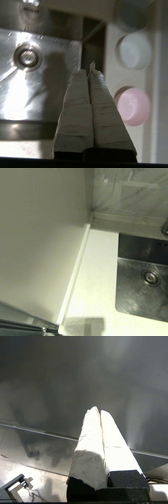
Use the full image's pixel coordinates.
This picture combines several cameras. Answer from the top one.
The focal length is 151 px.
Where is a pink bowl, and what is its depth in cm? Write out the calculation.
Position in the image: (133, 106)
Edge pixels: (126, 88), (142, 123)
Span in pixels = √((142 − 126)² + (123 − 88)²) = 38 px
True span ≈ 12.5 cm
Depth = focal length × true span ÷ span in pixels = 151 × 12.5 ÷ 38 = 49.7 cm
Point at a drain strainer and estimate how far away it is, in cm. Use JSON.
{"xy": [27, 57], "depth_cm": 63.7}
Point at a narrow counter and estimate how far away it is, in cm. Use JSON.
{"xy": [110, 76], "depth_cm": 48.1}
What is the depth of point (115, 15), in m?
0.498
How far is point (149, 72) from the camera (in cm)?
50.8
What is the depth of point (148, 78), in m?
0.507
